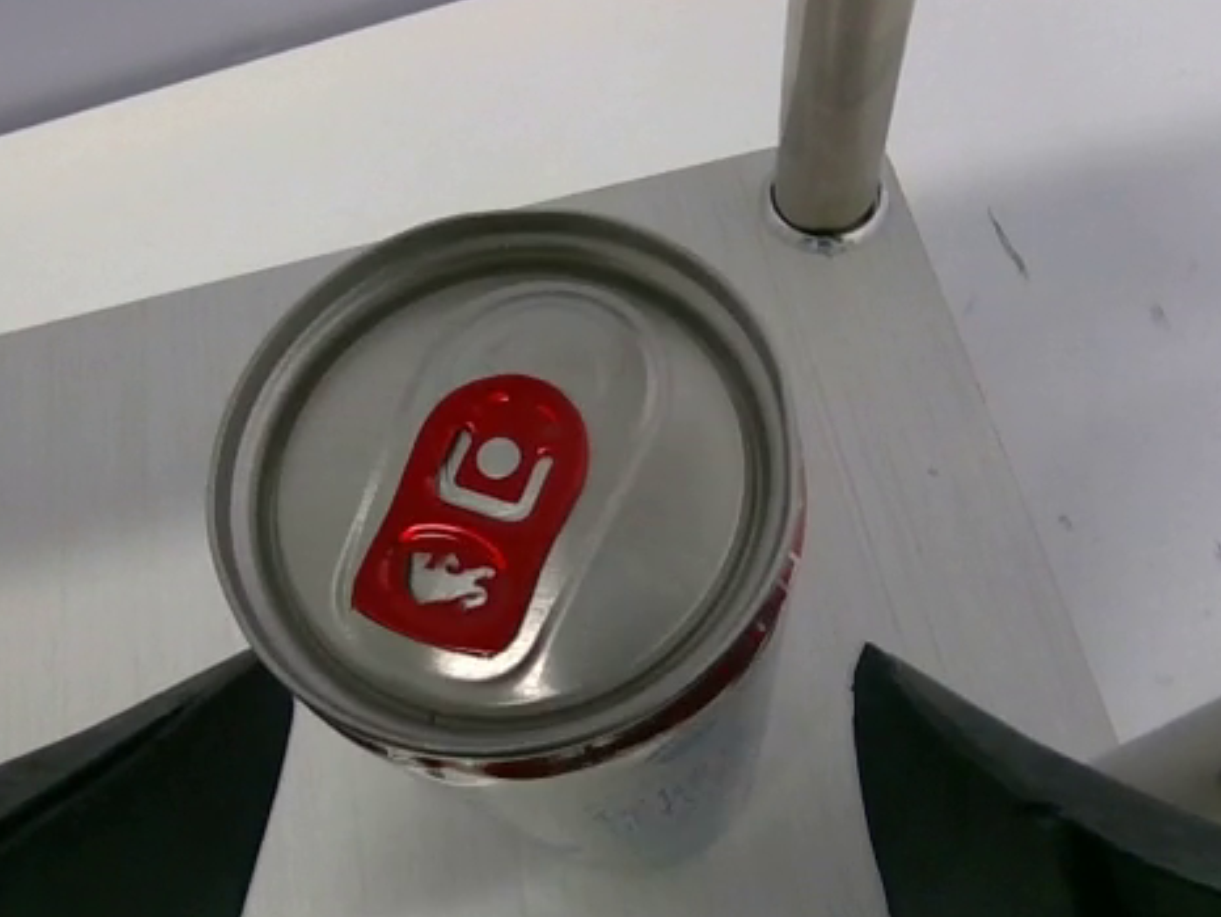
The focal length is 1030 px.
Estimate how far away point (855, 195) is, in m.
0.239
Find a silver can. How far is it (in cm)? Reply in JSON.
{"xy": [509, 480], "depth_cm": 8.6}
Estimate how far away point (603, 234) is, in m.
0.093
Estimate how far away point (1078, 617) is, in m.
0.273
